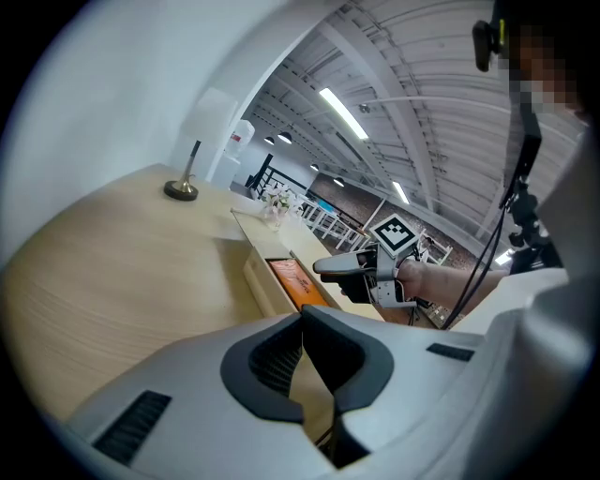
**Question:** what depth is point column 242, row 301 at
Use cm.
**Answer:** Approx. 25.7 cm.

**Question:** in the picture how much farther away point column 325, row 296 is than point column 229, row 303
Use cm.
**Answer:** Approx. 4.7 cm.

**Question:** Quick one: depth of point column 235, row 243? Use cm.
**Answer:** Approx. 40.2 cm.

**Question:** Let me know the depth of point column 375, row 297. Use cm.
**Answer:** Approx. 21.1 cm.

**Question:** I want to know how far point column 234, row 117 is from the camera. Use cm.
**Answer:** Approx. 78.9 cm.

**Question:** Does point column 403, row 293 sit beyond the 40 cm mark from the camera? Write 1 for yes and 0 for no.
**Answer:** 0

